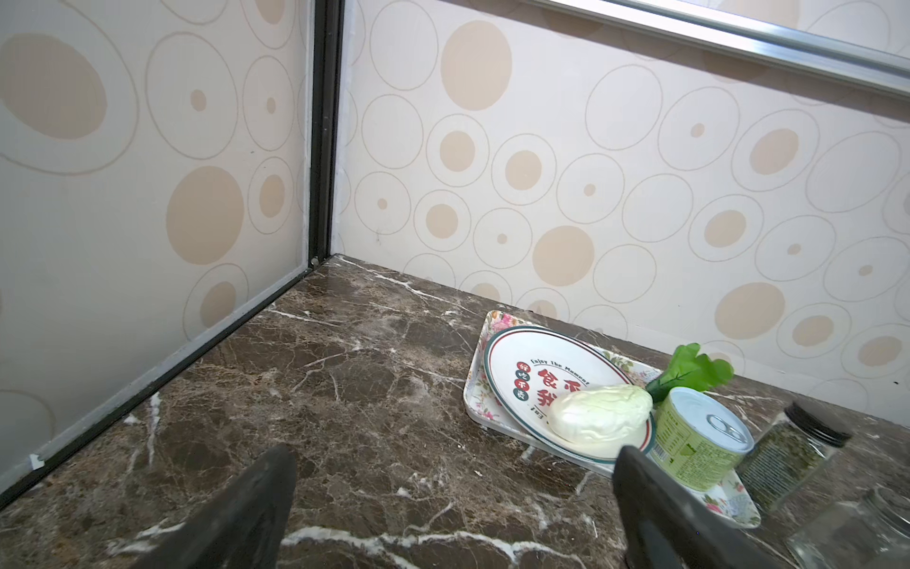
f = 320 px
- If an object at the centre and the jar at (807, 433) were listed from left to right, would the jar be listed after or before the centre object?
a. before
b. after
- b
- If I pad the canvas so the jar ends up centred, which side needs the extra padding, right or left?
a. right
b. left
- a
